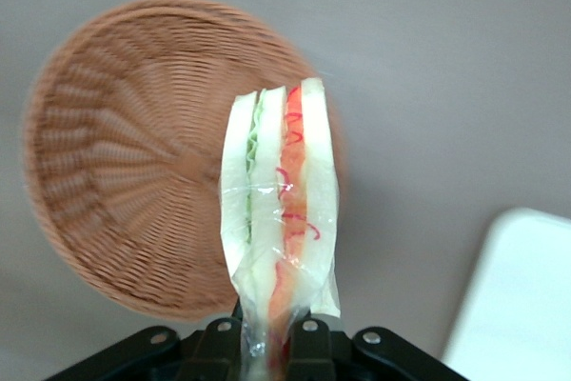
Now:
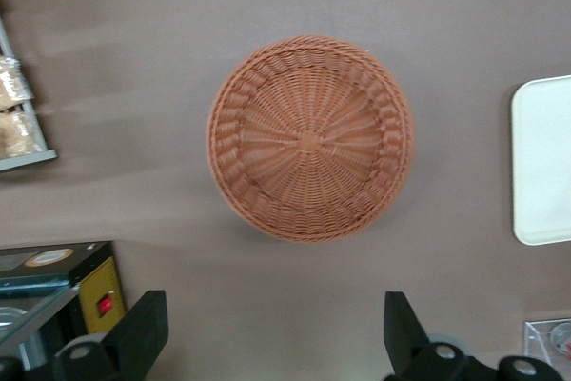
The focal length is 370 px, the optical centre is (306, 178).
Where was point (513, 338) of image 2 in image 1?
out of view
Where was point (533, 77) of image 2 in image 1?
[531, 205]
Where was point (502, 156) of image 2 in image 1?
[449, 294]
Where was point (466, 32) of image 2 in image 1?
[467, 109]
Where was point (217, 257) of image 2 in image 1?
[12, 268]
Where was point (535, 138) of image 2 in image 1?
[502, 289]
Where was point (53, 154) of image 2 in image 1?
out of view
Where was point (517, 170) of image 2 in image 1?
[462, 320]
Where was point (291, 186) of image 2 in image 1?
[145, 215]
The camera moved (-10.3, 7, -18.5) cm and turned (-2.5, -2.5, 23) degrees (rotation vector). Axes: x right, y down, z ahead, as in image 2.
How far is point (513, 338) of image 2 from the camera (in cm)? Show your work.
Match in image 1: out of view, so can't triangulate
Depth by eye ≈ 65.4 cm
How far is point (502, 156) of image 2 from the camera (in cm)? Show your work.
Match in image 1: (449, 294)
Lens distortion: small
Without the rotation = (449, 294) rotated by (2.5, 2.5, -23) degrees = (498, 210)
Disparity in y = 210 − 156 = 54 px
Pixels from centre = 210 − 178 = 32 px
Depth = (focal length × move down − pixels from centre × move ahead) ÷ disparity = (370 × 7 − 32 × (-18.5)) ÷ 54 = (2590 − (-592)) ÷ 54 = 3182 ÷ 54 = 58.9 cm
